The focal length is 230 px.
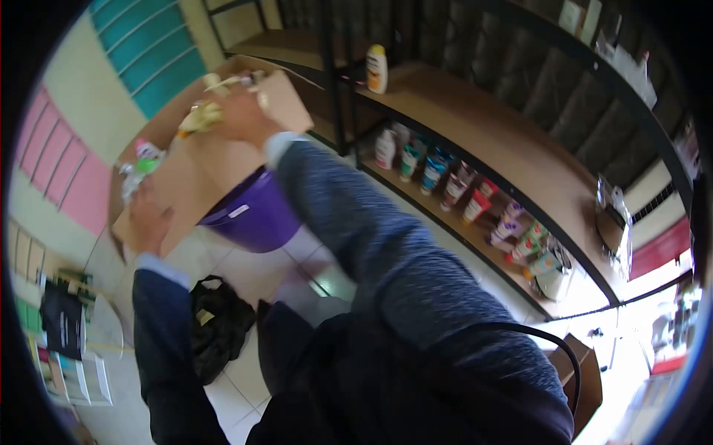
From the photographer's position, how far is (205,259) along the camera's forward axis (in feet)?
2.927

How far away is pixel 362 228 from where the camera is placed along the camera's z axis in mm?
207

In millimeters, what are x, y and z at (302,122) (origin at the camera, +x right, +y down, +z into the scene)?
(-128, -246, 469)

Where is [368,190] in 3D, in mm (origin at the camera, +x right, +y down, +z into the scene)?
(10, -41, 233)

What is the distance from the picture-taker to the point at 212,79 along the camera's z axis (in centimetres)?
28.2

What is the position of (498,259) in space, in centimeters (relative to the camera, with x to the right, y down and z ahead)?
(56.9, 11.9, 79.8)

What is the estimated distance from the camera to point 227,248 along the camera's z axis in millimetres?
924

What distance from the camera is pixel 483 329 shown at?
0.465 feet

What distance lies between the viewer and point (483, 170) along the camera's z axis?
580 mm

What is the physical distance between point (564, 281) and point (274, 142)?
1116 millimetres

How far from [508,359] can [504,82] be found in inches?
40.30

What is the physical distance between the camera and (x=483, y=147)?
53.2cm

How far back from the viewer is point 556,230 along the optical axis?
1.485 feet

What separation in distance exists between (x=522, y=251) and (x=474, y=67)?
0.821m

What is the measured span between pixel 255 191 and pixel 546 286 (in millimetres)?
1056

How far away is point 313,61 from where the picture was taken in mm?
672

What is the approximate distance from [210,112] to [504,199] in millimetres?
981
